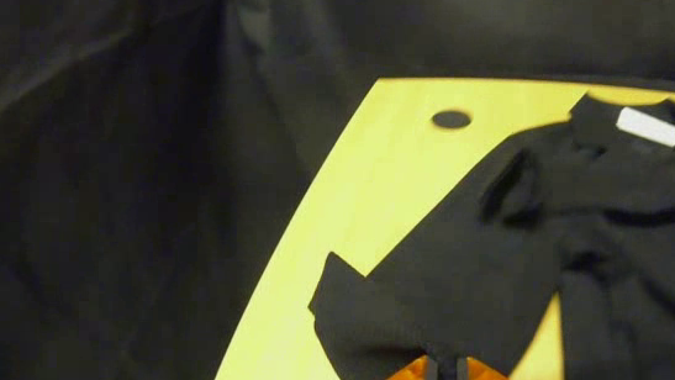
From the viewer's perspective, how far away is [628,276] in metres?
0.208

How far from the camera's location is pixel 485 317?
23.0 cm

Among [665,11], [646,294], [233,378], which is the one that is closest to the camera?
[646,294]

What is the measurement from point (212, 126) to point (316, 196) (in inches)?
13.86

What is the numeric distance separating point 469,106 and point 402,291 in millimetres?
327

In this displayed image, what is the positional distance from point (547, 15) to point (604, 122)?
30.6cm

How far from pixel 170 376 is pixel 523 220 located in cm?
50.1

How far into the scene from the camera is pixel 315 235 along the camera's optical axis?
351mm

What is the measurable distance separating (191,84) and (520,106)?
1.646 feet

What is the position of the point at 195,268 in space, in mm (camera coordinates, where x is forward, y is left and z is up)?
(569, 226, -131)

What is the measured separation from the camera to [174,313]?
1.645ft

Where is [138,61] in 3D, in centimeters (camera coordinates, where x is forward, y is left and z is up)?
(46.6, 29.0, 19.4)

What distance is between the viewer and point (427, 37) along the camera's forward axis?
25.43 inches

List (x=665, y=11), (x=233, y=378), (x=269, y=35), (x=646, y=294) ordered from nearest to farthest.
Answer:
(x=646, y=294) < (x=233, y=378) < (x=665, y=11) < (x=269, y=35)

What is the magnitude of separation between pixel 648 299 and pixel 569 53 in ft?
1.802

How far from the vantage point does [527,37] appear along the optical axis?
569 millimetres

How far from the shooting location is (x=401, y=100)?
53.4cm

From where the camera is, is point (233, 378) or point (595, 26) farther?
point (595, 26)

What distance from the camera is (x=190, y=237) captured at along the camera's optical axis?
0.576 meters

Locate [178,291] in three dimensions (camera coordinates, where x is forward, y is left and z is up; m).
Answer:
(0.523, 0.242, -0.160)

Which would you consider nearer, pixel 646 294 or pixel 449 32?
pixel 646 294

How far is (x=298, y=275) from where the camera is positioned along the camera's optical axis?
0.316 metres
